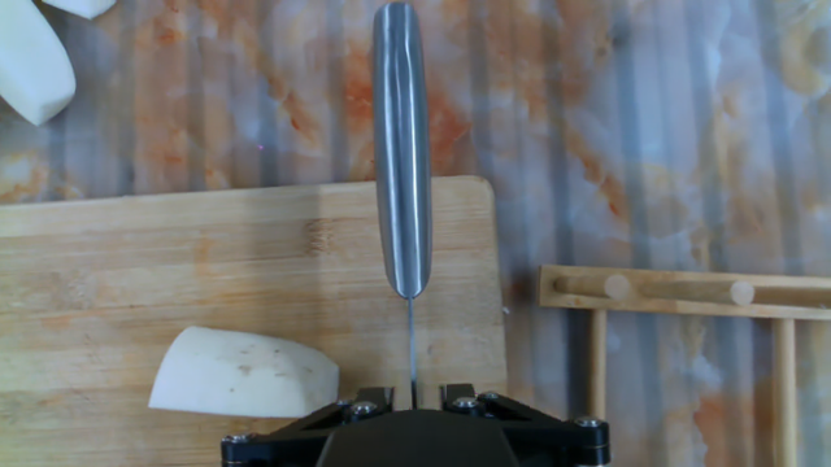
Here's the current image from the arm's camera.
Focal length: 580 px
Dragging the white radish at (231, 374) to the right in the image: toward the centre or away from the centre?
toward the centre
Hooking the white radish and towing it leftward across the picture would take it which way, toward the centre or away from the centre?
away from the centre
